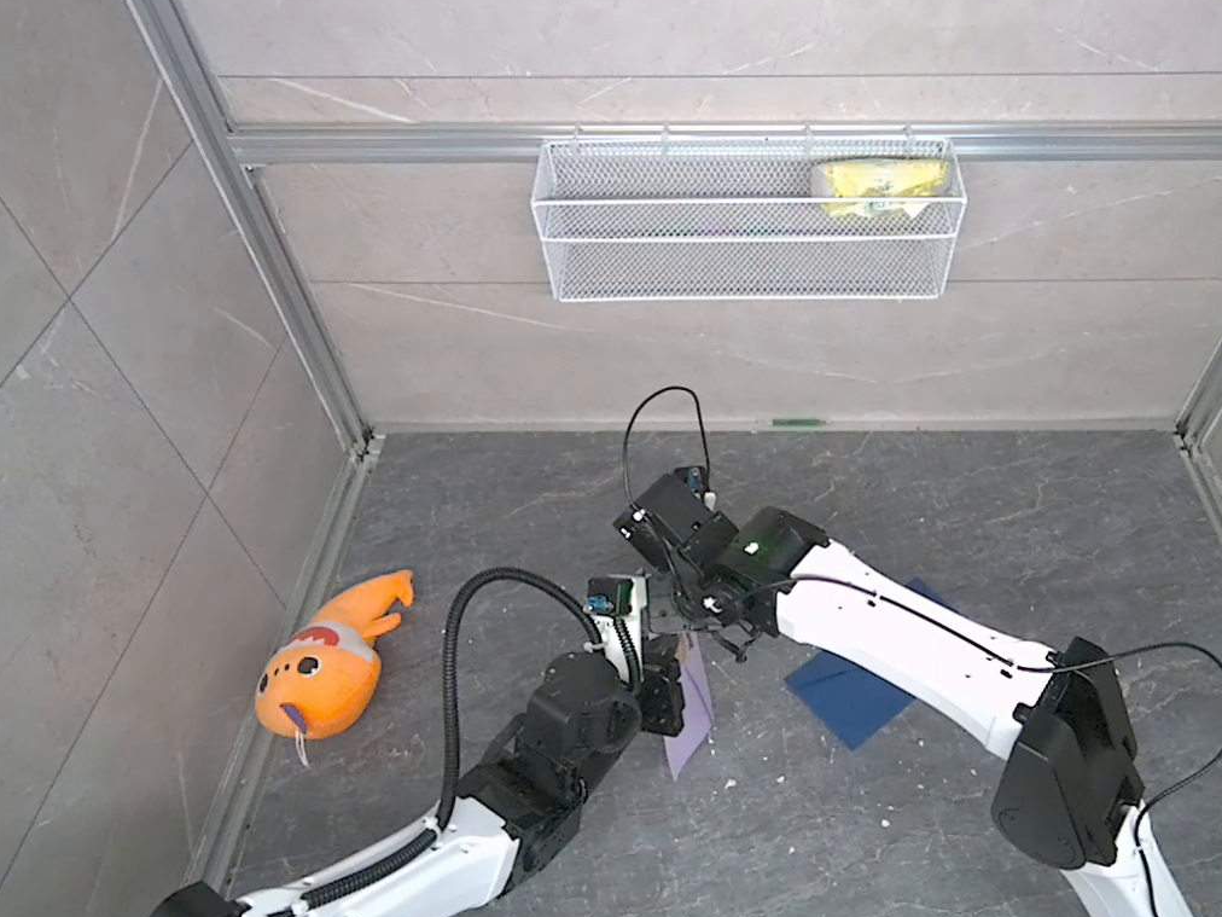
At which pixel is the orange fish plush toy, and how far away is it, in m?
(318, 683), 0.883 m
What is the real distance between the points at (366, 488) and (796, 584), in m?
0.81
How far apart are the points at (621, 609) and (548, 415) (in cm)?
60.7
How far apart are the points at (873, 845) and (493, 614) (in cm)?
50.1
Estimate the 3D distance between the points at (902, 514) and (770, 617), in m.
0.56
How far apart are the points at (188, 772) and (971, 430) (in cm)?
103.4
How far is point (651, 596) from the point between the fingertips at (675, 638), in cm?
9.0
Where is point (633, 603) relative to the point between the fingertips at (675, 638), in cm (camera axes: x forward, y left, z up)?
-10.8, 2.9, 4.6
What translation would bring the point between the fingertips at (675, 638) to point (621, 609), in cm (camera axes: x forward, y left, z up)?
-12.2, 3.7, 4.3
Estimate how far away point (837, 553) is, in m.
0.62
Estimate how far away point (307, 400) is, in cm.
116.2
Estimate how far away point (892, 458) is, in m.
1.20
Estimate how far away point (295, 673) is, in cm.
88.4
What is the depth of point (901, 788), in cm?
90.9
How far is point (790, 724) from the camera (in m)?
0.95
